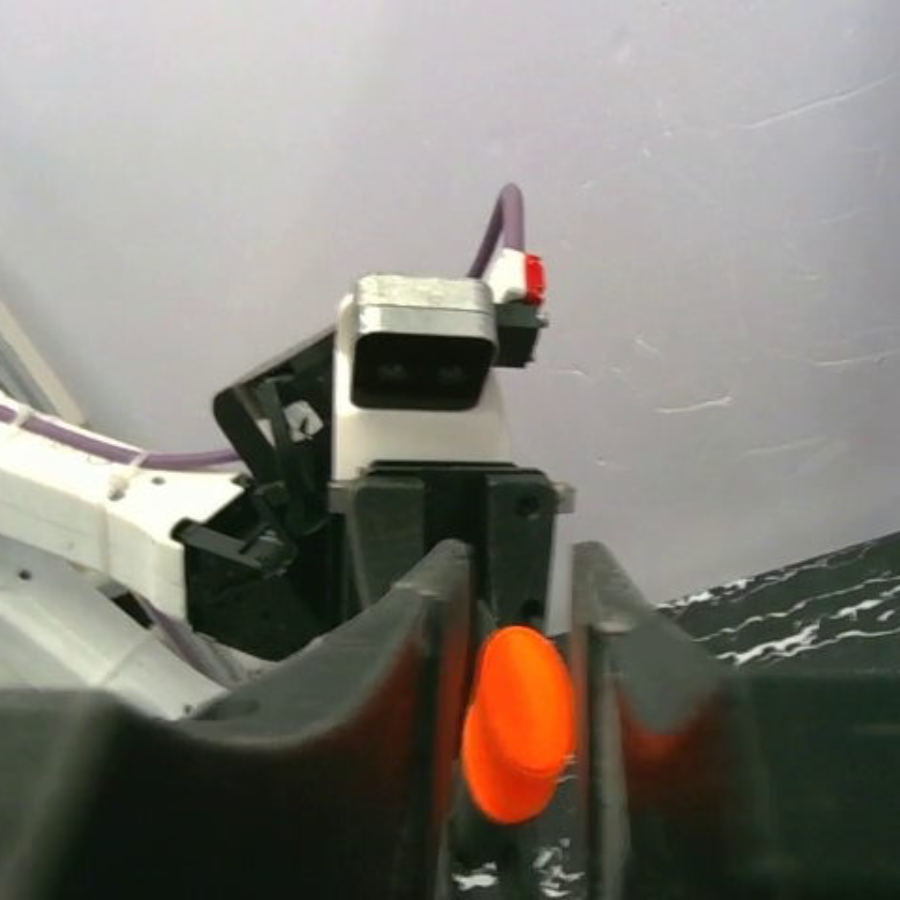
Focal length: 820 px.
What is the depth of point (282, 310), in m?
0.687
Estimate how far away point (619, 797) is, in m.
0.064
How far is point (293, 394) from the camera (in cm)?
31.1
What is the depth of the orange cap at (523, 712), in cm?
14.8
